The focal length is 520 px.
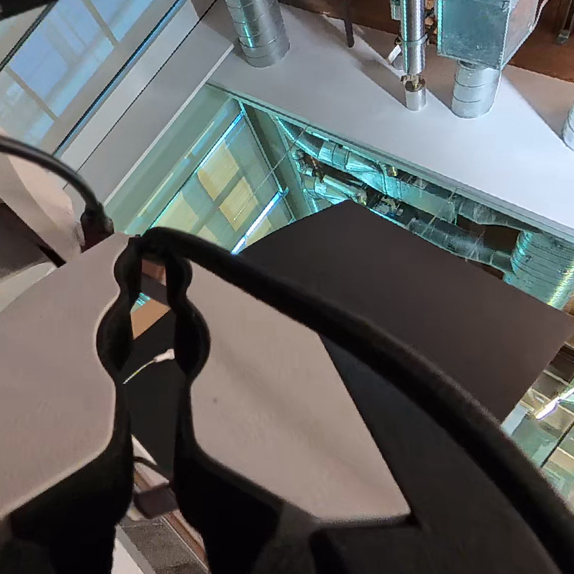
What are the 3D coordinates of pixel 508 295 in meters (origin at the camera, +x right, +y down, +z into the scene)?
(0.220, 0.005, 0.633)

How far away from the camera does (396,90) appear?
331.7 cm

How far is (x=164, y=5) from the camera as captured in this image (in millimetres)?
3497

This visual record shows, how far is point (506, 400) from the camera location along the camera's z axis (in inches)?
19.98

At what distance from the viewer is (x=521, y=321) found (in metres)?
0.601

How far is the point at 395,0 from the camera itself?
287.6 cm

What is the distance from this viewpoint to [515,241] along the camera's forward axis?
4.530 m

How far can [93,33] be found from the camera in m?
3.148

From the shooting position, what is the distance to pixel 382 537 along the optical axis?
0.224 ft

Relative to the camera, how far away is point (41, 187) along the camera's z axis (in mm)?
149
